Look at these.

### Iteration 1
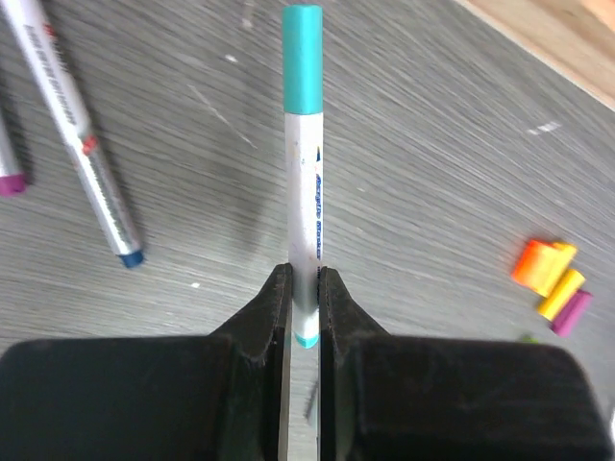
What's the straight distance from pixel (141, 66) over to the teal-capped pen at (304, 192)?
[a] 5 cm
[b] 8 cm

[b] 8 cm

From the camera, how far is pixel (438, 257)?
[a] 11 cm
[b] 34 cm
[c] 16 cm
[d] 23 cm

[d] 23 cm

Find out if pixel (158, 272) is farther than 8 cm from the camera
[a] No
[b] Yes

[b] Yes

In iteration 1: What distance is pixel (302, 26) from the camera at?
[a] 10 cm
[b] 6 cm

[a] 10 cm


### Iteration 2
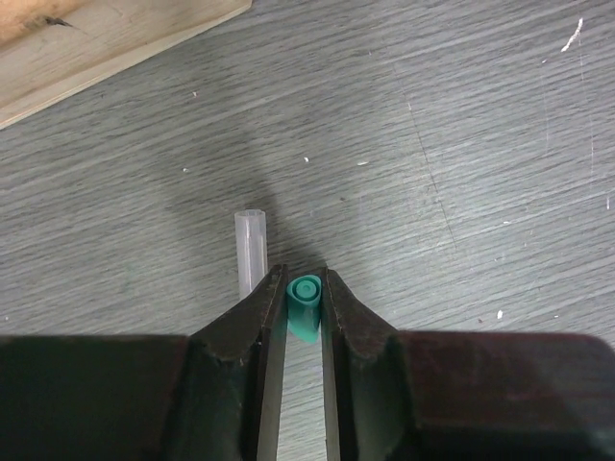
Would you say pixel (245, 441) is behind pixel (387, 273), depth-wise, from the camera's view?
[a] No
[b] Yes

[a] No


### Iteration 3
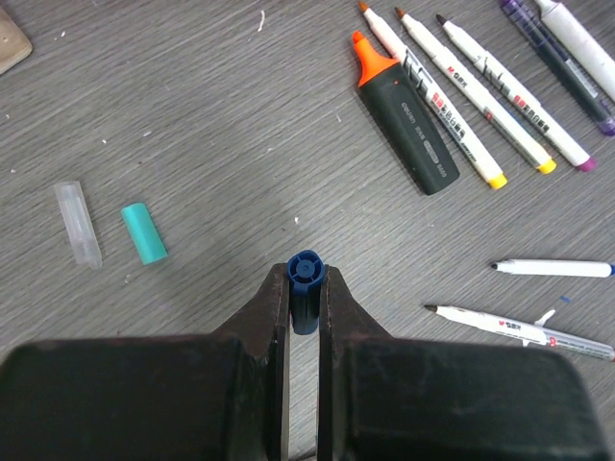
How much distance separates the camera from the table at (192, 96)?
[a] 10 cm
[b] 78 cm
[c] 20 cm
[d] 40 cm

[c] 20 cm

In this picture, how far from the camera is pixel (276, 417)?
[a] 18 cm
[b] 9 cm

[b] 9 cm


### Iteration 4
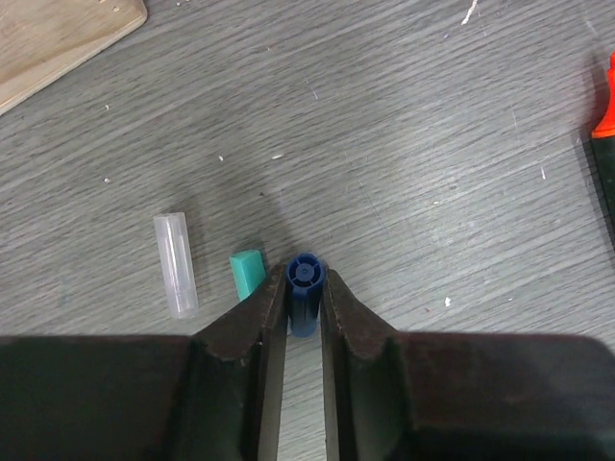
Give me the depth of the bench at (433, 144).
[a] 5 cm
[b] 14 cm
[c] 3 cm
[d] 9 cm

[b] 14 cm

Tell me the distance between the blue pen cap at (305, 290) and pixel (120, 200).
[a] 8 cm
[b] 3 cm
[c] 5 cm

[a] 8 cm

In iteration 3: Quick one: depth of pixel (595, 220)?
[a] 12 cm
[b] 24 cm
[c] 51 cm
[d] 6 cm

[b] 24 cm

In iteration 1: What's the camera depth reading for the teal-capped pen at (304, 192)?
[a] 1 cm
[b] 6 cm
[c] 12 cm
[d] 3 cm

[c] 12 cm

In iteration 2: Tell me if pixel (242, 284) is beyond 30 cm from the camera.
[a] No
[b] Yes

[a] No

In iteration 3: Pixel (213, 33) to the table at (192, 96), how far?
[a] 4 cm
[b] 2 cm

[a] 4 cm

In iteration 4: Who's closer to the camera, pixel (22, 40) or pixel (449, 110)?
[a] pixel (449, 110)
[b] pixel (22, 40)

[b] pixel (22, 40)

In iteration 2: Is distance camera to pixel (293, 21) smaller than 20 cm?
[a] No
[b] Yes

[b] Yes

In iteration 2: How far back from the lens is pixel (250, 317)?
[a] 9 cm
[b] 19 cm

[a] 9 cm

